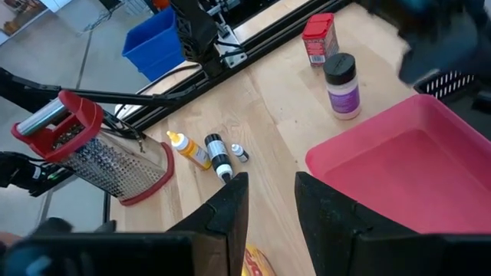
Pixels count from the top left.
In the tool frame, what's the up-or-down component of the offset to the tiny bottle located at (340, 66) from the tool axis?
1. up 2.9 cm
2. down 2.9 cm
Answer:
1. up 2.9 cm
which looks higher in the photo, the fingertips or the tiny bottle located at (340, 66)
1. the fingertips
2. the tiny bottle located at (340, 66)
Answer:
2. the tiny bottle located at (340, 66)
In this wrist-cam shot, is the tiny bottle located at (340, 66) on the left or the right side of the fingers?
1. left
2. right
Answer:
2. right
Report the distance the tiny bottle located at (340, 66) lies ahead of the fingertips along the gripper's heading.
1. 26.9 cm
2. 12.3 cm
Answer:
1. 26.9 cm
